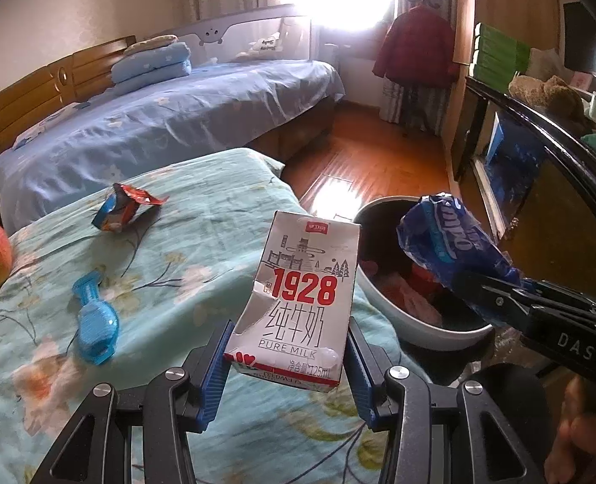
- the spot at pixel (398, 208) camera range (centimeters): 32
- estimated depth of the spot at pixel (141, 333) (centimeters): 15
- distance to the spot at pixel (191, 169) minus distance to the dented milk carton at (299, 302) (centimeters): 22
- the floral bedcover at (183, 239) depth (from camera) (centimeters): 23
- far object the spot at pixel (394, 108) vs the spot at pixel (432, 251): spot at pixel (394, 108)
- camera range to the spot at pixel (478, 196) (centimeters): 75
